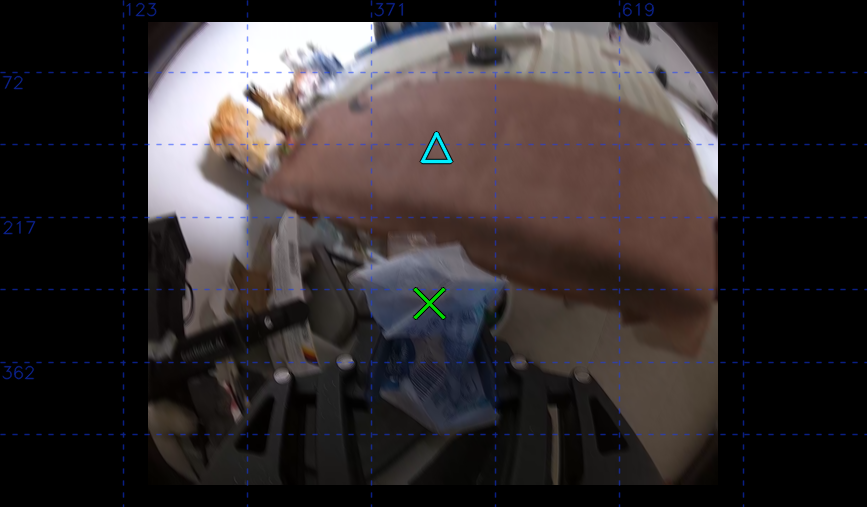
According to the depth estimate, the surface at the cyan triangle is 0.25m from the camera.
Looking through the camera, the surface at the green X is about 0.09m away.
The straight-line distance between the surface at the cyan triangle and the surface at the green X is 0.24m.
